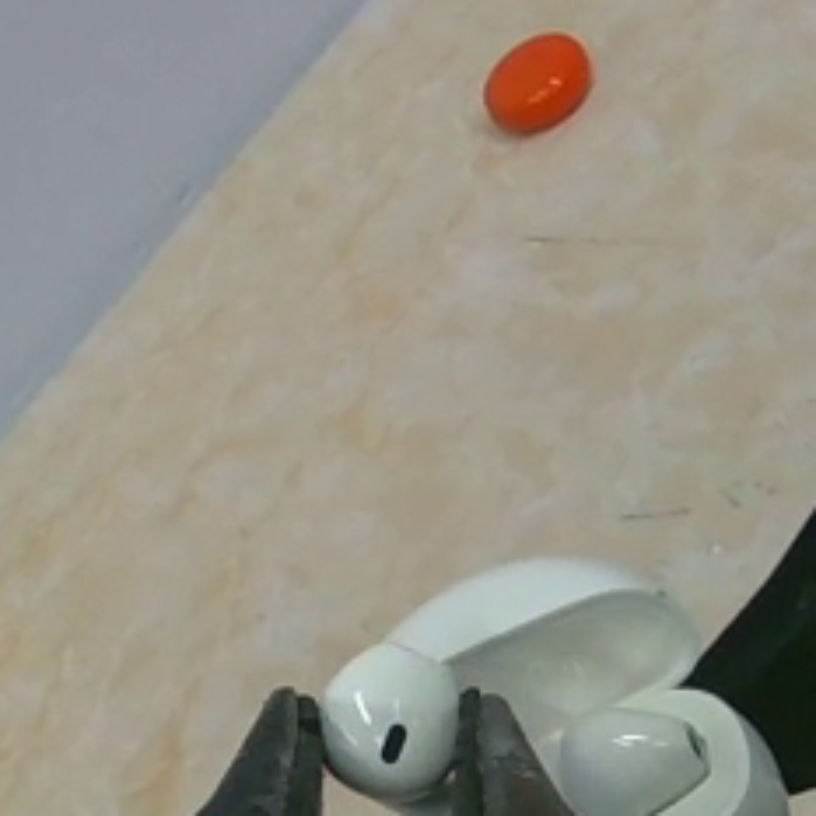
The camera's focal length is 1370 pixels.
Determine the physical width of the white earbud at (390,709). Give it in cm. about 1.4 cm
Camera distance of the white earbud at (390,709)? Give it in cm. about 13.9 cm
